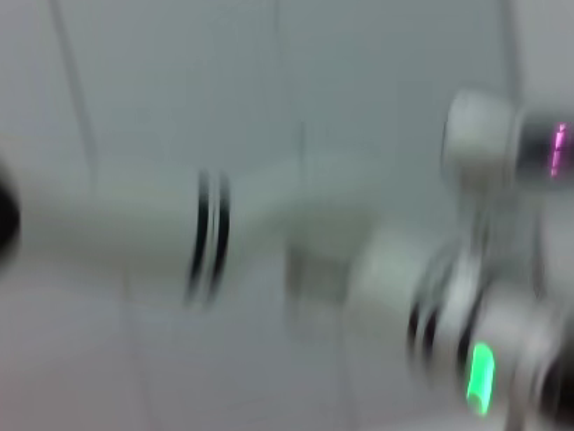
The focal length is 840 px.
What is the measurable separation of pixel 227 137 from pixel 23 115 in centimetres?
30.7

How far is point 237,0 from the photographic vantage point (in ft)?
4.07

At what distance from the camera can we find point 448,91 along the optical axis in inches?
49.90

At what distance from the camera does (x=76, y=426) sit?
1.38m

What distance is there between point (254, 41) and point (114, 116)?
9.50 inches

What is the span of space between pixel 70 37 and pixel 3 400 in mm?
581

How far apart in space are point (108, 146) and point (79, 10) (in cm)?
20.4

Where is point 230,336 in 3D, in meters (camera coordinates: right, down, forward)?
(-0.089, 0.190, 1.339)

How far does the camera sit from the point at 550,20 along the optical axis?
1.09m

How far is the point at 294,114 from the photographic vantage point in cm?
128.0

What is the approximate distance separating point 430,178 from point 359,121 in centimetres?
14.3

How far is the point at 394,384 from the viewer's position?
1.36 meters

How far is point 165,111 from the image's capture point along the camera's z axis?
1.28 meters

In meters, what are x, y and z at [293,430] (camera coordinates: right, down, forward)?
(0.010, 0.346, 1.379)

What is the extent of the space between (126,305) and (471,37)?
2.181ft

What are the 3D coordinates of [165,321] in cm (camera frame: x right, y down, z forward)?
(-18.9, 16.5, 133.1)

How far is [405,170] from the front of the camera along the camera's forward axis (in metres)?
1.30

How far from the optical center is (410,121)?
1280 millimetres
